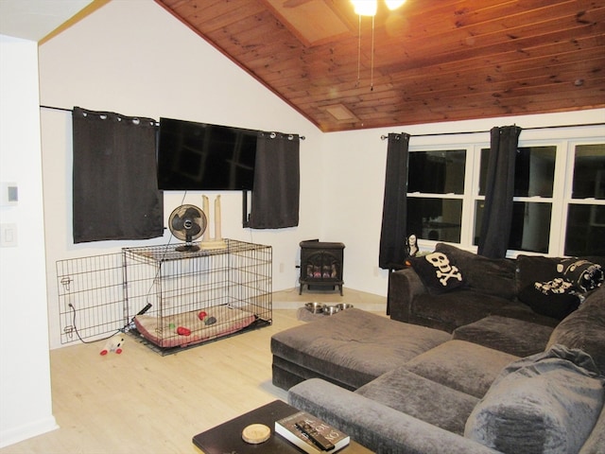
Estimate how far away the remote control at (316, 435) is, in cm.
149.5
